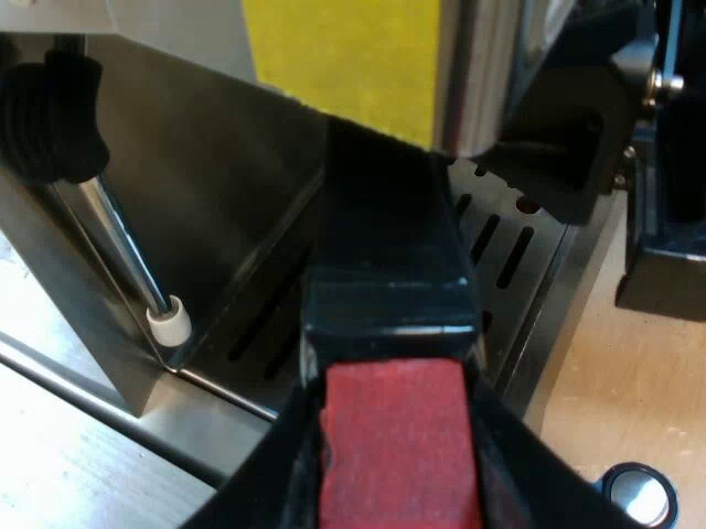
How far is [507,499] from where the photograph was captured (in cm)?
7.8

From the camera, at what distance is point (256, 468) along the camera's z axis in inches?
3.40

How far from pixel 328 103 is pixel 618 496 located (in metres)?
0.184

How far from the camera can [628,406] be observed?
306 millimetres

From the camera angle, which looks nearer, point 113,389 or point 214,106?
point 214,106

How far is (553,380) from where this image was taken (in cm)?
28.3

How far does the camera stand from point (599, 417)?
30.3cm

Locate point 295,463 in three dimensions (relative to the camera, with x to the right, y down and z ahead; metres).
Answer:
(-0.009, 0.024, 0.089)

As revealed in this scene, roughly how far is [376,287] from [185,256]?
0.514 ft

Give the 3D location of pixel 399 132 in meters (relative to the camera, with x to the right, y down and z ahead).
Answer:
(0.004, -0.016, 0.073)

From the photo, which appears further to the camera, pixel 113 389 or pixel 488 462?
pixel 113 389

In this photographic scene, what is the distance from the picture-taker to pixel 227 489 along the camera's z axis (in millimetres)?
82

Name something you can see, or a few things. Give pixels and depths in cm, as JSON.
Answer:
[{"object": "holder", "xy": [386, 254], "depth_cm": 9.6}, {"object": "espresso machine", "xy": [222, 187], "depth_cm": 24.3}, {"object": "slotted drip grate", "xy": [517, 260], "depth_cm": 28.5}, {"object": "yellow panel", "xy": [343, 56], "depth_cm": 6.9}, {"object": "wooden table", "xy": [596, 375], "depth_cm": 31.6}]

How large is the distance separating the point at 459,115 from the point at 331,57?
1.5 centimetres

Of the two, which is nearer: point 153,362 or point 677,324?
point 153,362

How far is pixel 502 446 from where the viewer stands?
0.293 feet

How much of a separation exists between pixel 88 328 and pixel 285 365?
73 mm

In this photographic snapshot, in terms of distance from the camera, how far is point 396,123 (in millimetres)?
72
